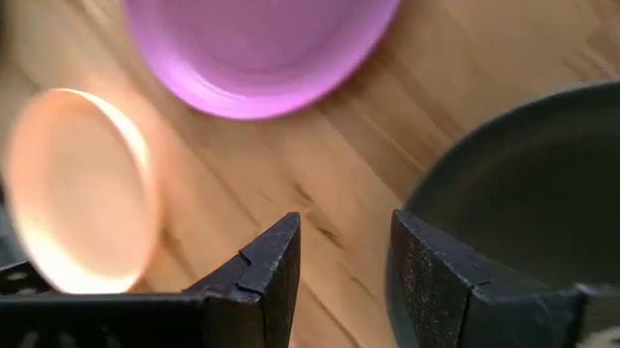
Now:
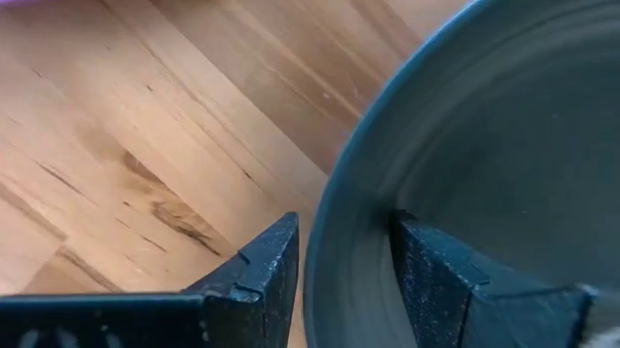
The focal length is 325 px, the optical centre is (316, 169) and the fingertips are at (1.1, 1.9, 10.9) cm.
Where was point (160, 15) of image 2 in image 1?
[324, 117]
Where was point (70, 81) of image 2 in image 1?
[281, 152]
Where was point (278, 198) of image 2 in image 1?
[377, 215]
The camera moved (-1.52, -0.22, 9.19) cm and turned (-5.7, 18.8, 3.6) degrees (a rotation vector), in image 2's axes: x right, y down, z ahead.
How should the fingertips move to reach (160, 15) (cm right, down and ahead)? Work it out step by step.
In image 1: (324, 117)
Lens distortion: small
Corrected for the turn = (324, 117) rotated by (5.7, -18.8, -3.6) degrees = (208, 83)
Disparity in y = 83 - 15 = 68 px
Pixels from centre = 83 - 169 = -86 px
Depth = (focal length * move down - pixels from centre * move ahead) / disparity = (325 * (-0.22) - (-86) * 9.19) / 68 = (-71.5 - (-790.34)) / 68 = 718.84 / 68 = 10.6 cm
Right of the camera = (x - centre x) * depth / focal length = (160 - 316) * 10.6 / 325 = -5.1 cm
Down from the camera = (y - centre y) * depth / focal length = (15 - 169) * 10.6 / 325 = -5.0 cm
From the fingertips = (right, down, depth) - fingertips = (-5.1, -5.0, 10.6) - (1.1, 1.9, 10.9) = (-6.2, -6.9, -0.3) cm
If I closed now, would that point be between the fingertips? no
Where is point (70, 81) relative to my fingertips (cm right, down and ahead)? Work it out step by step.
In image 1: (281, 152)
Lens distortion: small
Corrected for the turn = (281, 152) rotated by (5.7, -18.8, -3.6) degrees = (162, 122)
Disparity in x = 162 - 70 = 92 px
Pixels from centre = 162 - 316 = -154 px
Depth = (focal length * move right - pixels from centre * move ahead) / disparity = (325 * (-1.52) - (-154) * 9.19) / 92 = (-494 - (-1415.26)) / 92 = 921.26 / 92 = 10.0 cm
Right of the camera ≈ -7.7 cm
Down from the camera ≈ -2.8 cm
From the fingertips = (right, down, depth) - fingertips = (-7.7, -2.8, 10.0) - (1.1, 1.9, 10.9) = (-8.8, -4.7, -0.9) cm
If I closed now, would that point be between the fingertips? no
